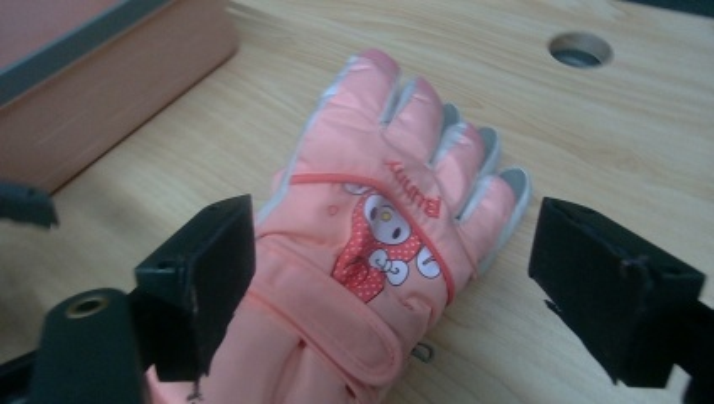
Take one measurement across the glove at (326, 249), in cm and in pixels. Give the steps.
True span ≈ 8.3 cm
Opposite edges: (265, 208), (435, 321)
Span in pixels = sqrt((435 - 265)^2 + (321 - 208)^2) = 204 px
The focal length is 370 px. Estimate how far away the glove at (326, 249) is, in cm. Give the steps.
Distance from the camera = focal length * true span / span in pixels = 370 * 8.3 / 204 = 15.1 cm
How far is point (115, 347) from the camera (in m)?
0.052
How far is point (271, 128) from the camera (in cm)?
29.3
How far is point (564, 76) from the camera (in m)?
0.292
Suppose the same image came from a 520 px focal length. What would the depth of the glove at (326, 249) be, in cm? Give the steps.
Distance from the camera = focal length * true span / span in pixels = 520 * 8.3 / 204 = 21.2 cm
